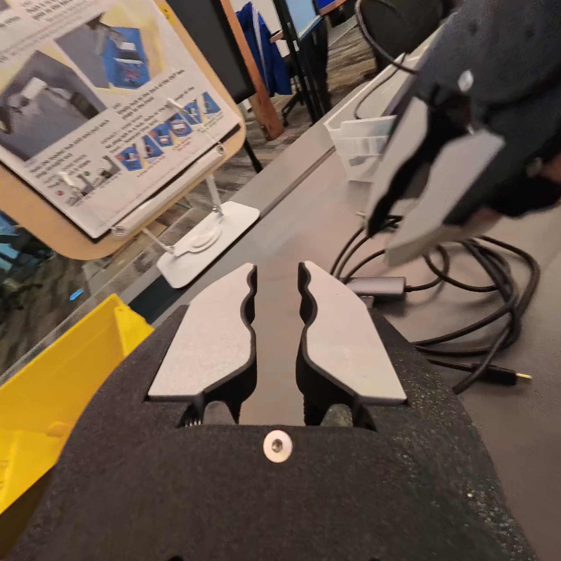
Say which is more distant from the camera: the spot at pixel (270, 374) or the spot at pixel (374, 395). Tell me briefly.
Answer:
The spot at pixel (270, 374).
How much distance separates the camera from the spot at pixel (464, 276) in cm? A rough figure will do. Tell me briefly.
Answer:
Maybe 23 cm.
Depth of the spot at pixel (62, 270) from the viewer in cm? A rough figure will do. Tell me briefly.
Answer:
Estimated at 350 cm.
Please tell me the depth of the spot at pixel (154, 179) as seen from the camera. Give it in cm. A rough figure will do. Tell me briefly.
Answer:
34 cm.
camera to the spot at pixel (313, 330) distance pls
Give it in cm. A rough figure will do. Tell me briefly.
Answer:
8 cm from the camera.
